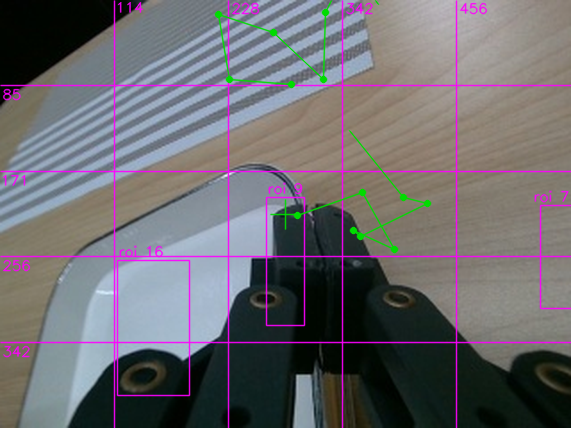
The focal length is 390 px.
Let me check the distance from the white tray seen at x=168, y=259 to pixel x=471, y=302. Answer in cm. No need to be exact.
14
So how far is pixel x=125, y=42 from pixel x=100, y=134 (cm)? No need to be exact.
18
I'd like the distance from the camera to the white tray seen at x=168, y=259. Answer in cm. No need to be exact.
19
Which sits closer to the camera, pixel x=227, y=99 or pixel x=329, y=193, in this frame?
pixel x=329, y=193
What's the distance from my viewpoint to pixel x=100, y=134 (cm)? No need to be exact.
36
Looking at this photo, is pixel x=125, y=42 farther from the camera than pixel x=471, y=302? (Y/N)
Y
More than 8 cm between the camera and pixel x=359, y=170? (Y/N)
Y
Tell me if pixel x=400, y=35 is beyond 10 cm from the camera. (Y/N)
Y
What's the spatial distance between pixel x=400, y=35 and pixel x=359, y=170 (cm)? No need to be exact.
9
